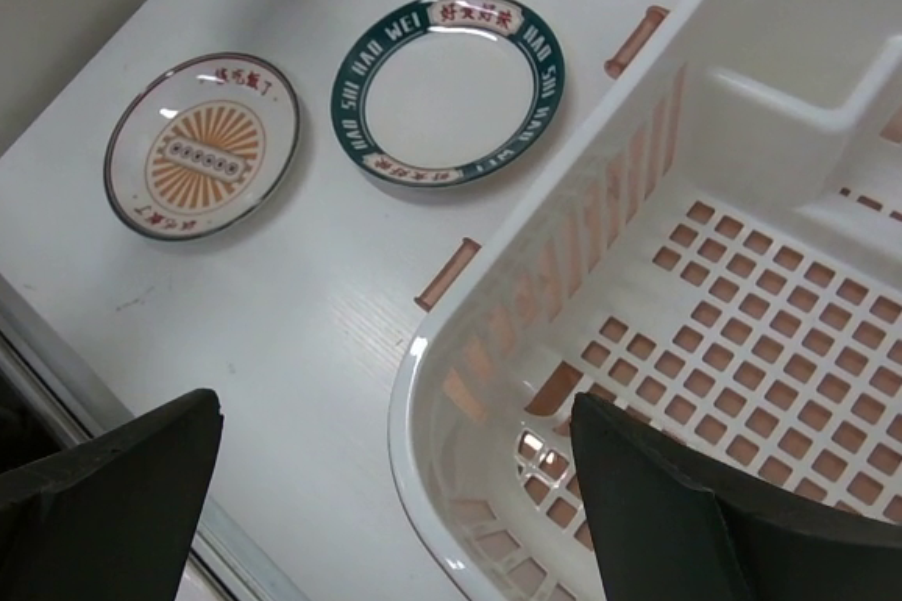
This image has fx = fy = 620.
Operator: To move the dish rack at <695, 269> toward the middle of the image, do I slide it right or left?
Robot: Left.
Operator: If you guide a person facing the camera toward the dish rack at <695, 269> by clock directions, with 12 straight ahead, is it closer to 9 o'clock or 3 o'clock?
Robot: 9 o'clock.
